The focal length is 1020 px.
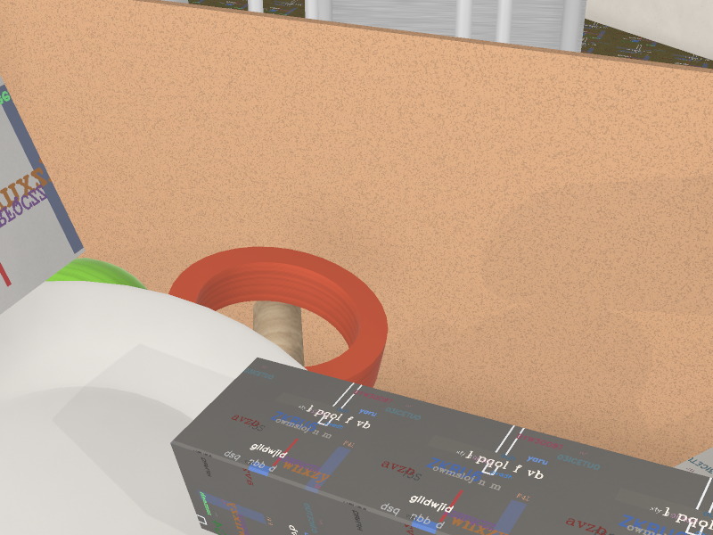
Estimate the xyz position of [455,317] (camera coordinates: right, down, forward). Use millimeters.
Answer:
(52, 26, 536)

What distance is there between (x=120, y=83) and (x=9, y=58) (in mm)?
71

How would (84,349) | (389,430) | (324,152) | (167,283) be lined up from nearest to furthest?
(389,430) → (84,349) → (324,152) → (167,283)

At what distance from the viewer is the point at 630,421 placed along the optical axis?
20.77 inches

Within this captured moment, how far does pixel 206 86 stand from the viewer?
52.0cm

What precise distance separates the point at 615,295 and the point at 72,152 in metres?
0.308

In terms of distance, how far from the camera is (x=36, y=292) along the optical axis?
0.422 m

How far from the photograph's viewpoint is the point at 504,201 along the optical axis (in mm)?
490

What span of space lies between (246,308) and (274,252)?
3.57 inches

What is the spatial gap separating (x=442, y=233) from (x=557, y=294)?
0.212ft

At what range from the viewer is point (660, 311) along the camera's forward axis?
48.9 cm

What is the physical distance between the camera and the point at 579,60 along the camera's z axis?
0.441m

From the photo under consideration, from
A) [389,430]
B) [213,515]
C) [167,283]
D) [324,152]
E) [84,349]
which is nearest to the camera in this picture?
[389,430]

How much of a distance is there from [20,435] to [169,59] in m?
0.219

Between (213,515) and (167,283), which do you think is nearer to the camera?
(213,515)

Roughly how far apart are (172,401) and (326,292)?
0.363 feet

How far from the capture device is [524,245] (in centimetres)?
49.8

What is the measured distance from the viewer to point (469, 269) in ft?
1.697

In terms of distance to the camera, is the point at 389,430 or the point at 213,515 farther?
the point at 213,515

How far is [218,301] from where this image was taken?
49.7 centimetres

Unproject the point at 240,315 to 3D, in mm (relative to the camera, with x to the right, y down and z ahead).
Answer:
(-67, 28, 592)

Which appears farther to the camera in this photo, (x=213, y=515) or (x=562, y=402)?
(x=562, y=402)

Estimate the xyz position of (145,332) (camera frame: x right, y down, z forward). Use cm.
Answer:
(-8.9, 2.7, 43.1)
